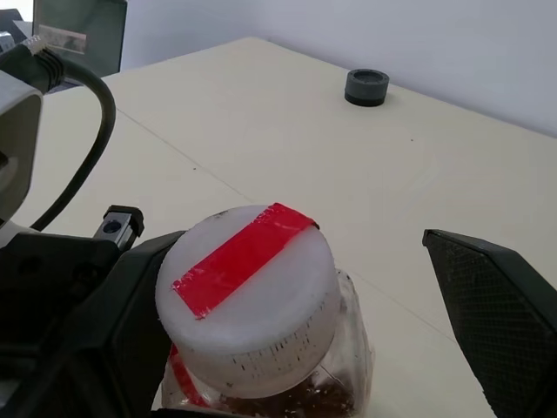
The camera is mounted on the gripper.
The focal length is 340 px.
How far does the camera sit from the surface at (210,234)?
Options: 8 centimetres | 6 centimetres
Answer:
8 centimetres
How far are the surface at (292,340) and the surface at (210,234) from each other? No need to be exact.
Answer:
3 centimetres
how far is it the surface at (269,287) to the surface at (362,84)
Options: 49 centimetres | 30 centimetres
Answer:
49 centimetres
I want to know how far the white cap located at (246,292) is from the camera.
Options: 14 centimetres | 7 centimetres
Answer:
7 centimetres
what depth is the surface at (272,317) at
Options: 7 centimetres | 37 centimetres | 21 centimetres | 12 centimetres
Answer:
7 centimetres
